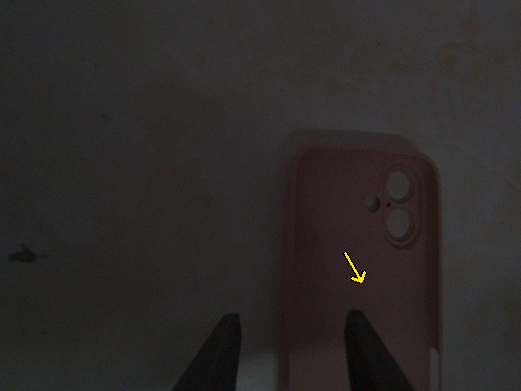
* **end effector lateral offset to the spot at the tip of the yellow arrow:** right by 35 mm
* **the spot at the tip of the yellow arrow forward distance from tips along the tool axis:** 29 mm
